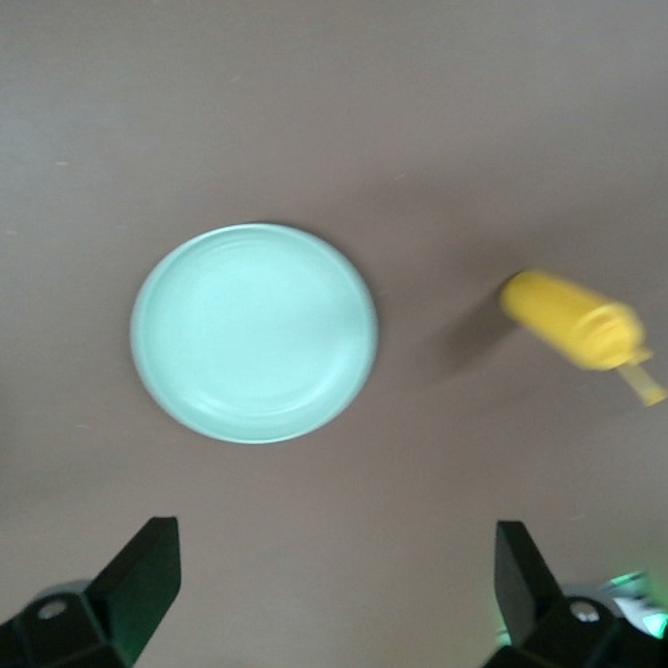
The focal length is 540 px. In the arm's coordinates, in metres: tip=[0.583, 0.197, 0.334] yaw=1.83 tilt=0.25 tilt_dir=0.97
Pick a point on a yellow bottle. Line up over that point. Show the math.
Yellow bottle: pixel (579, 329)
Where the gripper would land: (299, 292)
Error right in the picture ≈ 0.196 m
Error up in the picture ≈ -0.009 m
Picture right, in the arm's axes = (cos(yaw), sin(yaw)) = (cos(1.83), sin(1.83)) = (-0.256, 0.967)
Picture up, in the arm's axes = (-sin(yaw), cos(yaw)) = (-0.967, -0.256)
Move = error right × picture right + error up × picture up = 0.196 × (-0.256, 0.967) + (-0.009) × (-0.967, -0.256) = (-0.041, 0.192) m
Goal = tip + move = (0.583, 0.197) + (-0.041, 0.192) = (0.542, 0.389) m
Distance to move = √((-0.041)² + 0.192²) = 0.196 m
Lined up before moving (within 0.02 m)? 0.196 ≥ 0.02, so no
